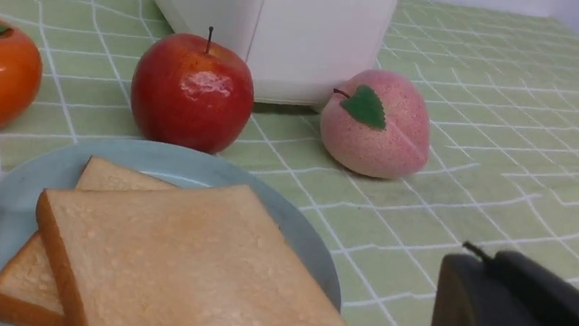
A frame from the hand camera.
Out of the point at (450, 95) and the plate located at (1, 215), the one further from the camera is the point at (450, 95).
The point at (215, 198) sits 34.8 cm from the camera.
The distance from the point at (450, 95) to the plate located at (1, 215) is 48.9 cm.
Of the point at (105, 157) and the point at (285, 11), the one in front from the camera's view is the point at (105, 157).
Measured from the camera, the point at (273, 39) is 45.9 cm away.
